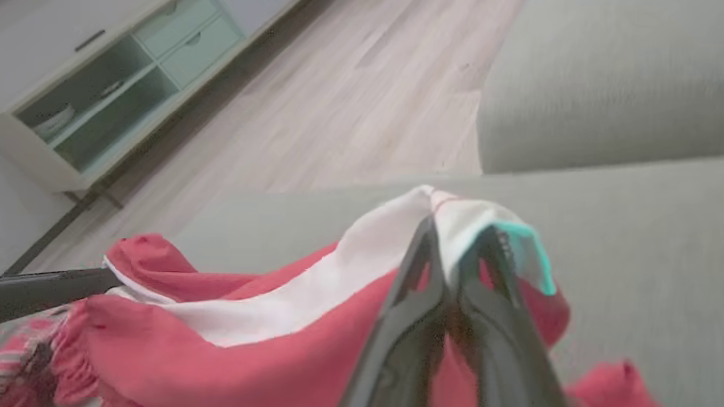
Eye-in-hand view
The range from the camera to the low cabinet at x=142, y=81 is 2258mm.
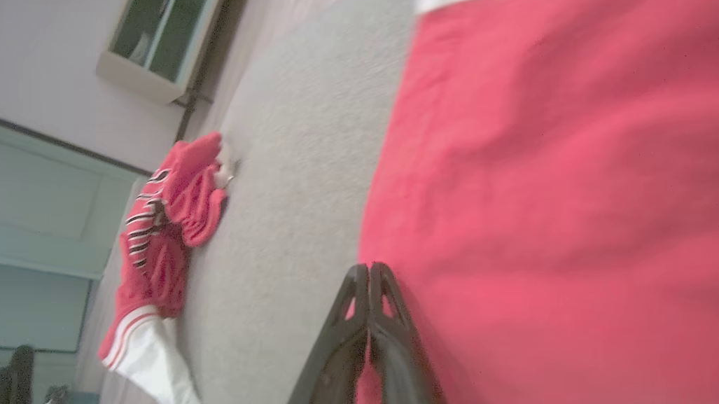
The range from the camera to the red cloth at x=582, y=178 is 82mm.
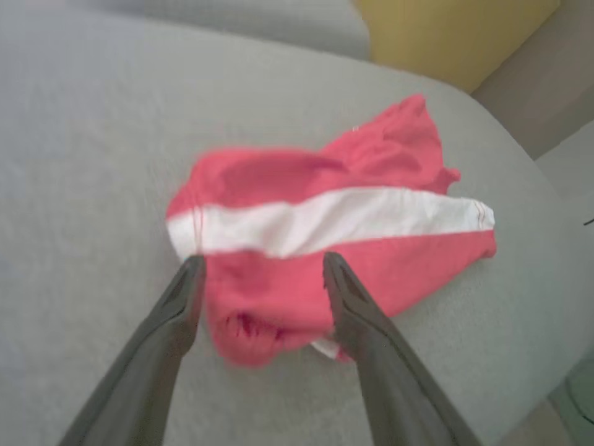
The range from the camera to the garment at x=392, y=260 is 198mm.
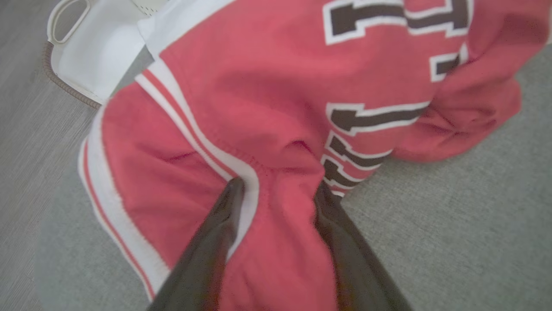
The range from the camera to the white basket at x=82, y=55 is 400mm.
